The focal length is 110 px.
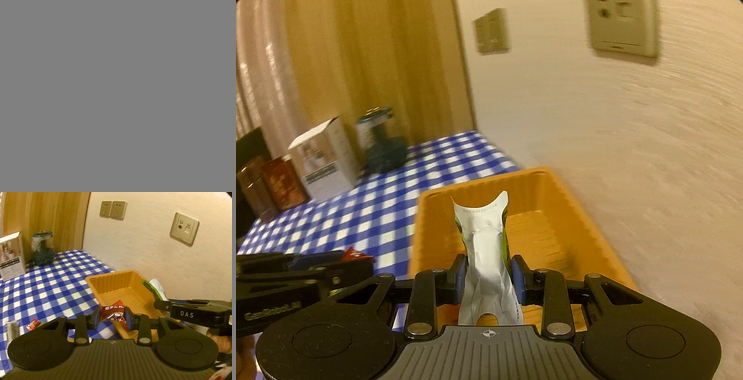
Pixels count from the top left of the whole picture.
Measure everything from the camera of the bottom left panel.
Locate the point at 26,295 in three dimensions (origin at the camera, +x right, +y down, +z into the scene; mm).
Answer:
(-306, 44, 292)

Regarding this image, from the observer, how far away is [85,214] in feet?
1.86

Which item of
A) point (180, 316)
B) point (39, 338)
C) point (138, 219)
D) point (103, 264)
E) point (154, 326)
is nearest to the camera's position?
point (39, 338)

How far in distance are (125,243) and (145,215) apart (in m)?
0.15

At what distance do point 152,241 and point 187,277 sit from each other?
0.583ft

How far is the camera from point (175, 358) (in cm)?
3.9

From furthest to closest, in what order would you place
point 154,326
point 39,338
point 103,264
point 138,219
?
point 103,264, point 138,219, point 154,326, point 39,338

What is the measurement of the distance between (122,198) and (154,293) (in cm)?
43.2

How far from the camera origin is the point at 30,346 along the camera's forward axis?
0.141 feet

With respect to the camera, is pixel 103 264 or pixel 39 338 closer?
pixel 39 338

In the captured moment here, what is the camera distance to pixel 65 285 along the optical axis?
1.252 ft

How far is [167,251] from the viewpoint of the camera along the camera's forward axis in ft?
1.06

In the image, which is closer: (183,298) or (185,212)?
(185,212)

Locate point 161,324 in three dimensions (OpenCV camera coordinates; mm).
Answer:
(40, 34, 79)

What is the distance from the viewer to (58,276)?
1.366 feet

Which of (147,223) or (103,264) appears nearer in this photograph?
(147,223)

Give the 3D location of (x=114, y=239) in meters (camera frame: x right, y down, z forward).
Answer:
(0.007, -0.208, 0.480)

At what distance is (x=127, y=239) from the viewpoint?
0.43m

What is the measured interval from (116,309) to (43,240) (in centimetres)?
46.2

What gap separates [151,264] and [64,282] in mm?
342

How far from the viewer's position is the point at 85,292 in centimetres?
37.3

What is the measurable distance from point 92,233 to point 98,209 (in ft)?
0.50

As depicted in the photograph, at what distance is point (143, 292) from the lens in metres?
0.39
